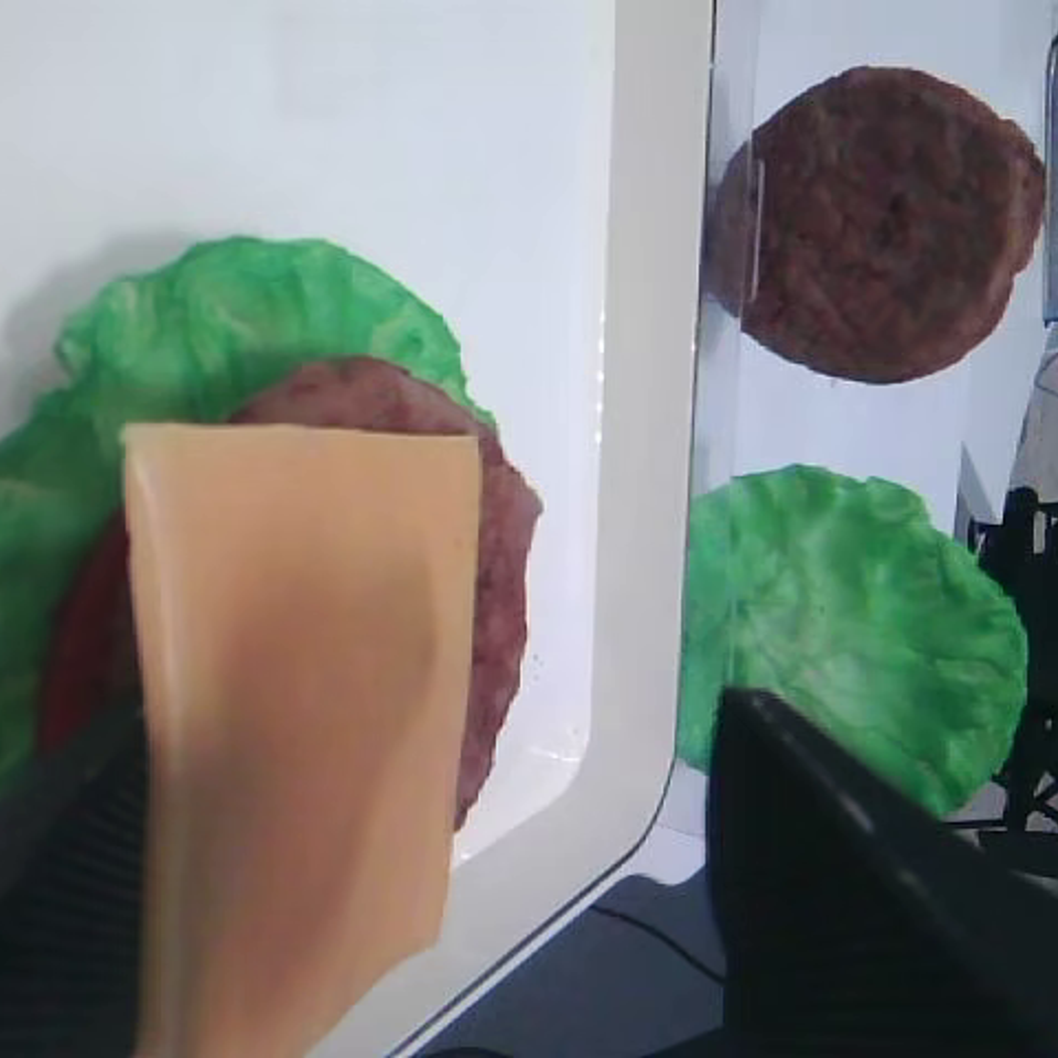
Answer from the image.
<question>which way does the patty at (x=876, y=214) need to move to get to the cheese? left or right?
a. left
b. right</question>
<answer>a</answer>
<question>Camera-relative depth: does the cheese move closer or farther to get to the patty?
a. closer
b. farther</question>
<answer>b</answer>
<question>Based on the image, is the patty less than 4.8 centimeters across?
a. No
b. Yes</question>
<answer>a</answer>
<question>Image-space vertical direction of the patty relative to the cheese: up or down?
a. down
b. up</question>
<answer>b</answer>
